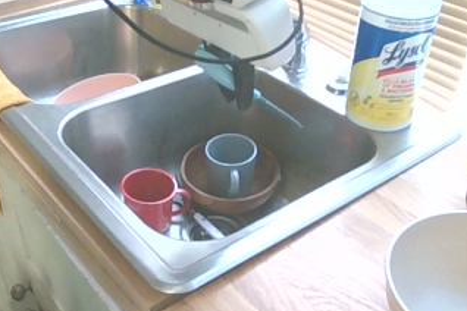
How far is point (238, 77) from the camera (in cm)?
67.4
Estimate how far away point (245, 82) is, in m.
0.685
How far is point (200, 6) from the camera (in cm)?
64.0
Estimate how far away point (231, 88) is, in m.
0.721
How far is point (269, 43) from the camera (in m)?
0.569
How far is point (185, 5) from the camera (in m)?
0.661
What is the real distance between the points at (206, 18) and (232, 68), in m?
0.067
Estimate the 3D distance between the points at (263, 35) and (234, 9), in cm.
3.9
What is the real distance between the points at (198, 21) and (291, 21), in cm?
12.5
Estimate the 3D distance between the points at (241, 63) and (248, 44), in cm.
5.9
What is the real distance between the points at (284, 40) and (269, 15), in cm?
3.3
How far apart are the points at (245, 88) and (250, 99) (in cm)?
2.2
